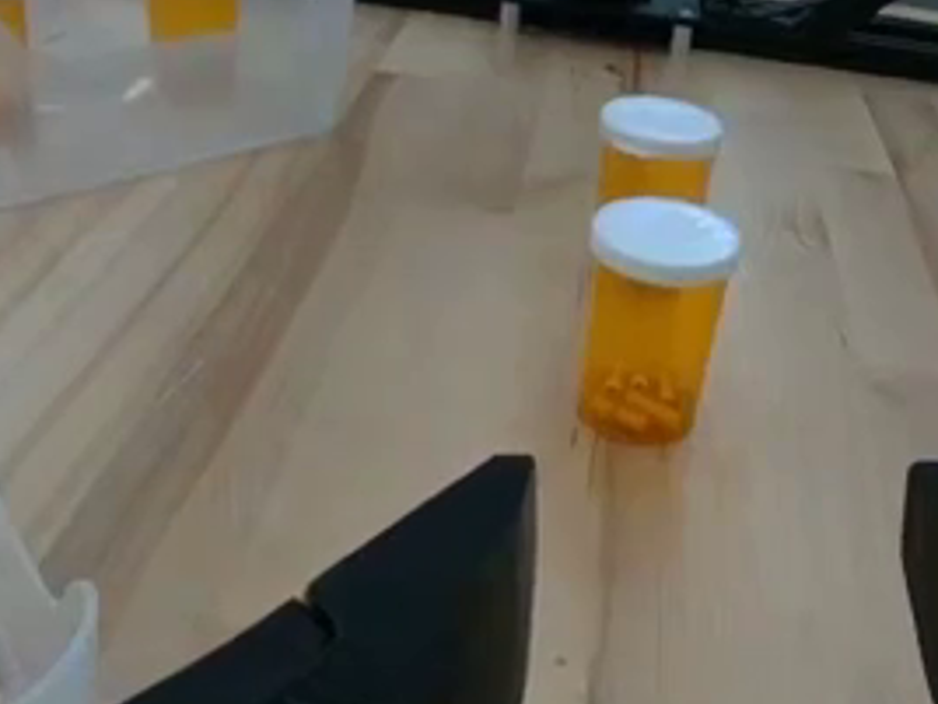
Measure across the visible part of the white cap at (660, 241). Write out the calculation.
Real size: about 4.2 cm
Opposite edges: (593, 241), (736, 241)
Apparent size = 736 - 593 = 143 px
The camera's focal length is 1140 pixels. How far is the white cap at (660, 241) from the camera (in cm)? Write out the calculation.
Distance from the camera = focal length * real size / apparent size = 1140 * 4.2 / 143 = 33.5 cm
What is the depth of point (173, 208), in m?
0.446
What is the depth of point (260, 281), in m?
0.408
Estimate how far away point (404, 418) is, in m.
0.350
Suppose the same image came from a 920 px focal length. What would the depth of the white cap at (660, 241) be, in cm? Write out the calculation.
Distance from the camera = focal length * real size / apparent size = 920 * 4.2 / 143 = 27.0 cm
